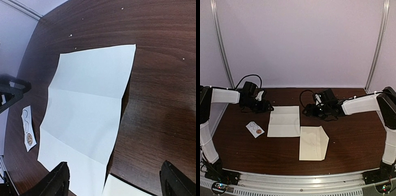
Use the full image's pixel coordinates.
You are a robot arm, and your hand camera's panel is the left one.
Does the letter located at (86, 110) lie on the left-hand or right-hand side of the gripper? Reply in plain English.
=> It's left for the letter located at (86, 110).
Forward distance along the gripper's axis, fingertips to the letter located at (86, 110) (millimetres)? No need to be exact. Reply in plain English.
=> I'd say 123 millimeters.
